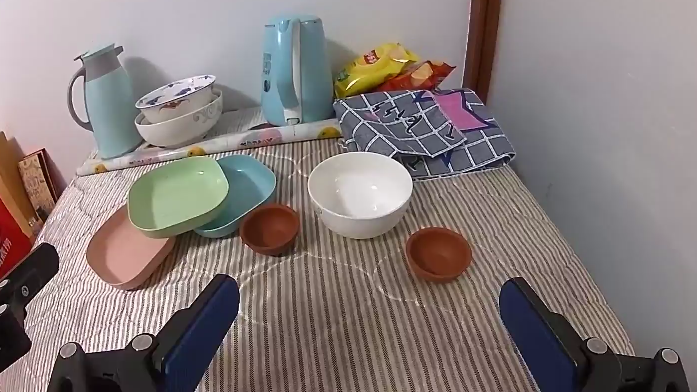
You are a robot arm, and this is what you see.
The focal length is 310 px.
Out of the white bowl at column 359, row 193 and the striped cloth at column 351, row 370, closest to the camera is the striped cloth.
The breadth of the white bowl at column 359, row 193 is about 0.117 m.
